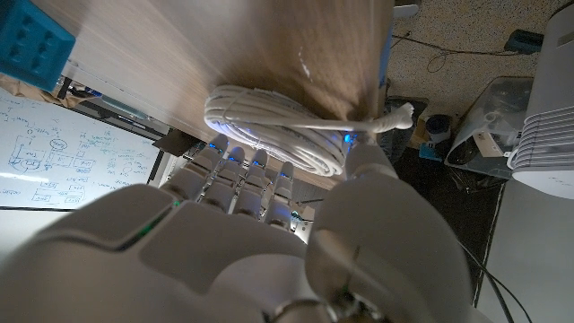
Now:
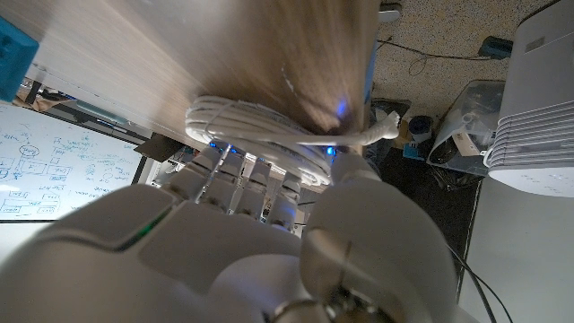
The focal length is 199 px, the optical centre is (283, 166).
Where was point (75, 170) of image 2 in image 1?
[98, 164]
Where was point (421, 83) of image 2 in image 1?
[441, 81]
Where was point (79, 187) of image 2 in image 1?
[101, 179]
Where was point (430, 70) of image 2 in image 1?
[451, 66]
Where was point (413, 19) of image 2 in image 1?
[433, 13]
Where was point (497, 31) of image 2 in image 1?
[526, 24]
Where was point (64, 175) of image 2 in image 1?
[88, 168]
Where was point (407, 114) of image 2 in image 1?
[424, 113]
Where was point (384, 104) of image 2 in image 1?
[400, 102]
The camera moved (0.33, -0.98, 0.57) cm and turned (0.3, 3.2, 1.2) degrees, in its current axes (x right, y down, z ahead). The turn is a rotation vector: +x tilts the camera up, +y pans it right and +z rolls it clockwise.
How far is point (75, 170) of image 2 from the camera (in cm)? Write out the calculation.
In image 1: (98, 164)
Lens distortion: small
Corrected for the turn = (98, 164) rotated by (-0.3, -3.2, -1.2) degrees = (76, 169)
Parallax in x = 76 - 75 = 1 px, too small to triangulate
Depth by eye: about 167.6 cm
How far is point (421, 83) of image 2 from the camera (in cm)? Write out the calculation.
In image 1: (441, 81)
Lens distortion: small, but non-square pixels can throw off triangulation
Depth by eye: about 122.2 cm
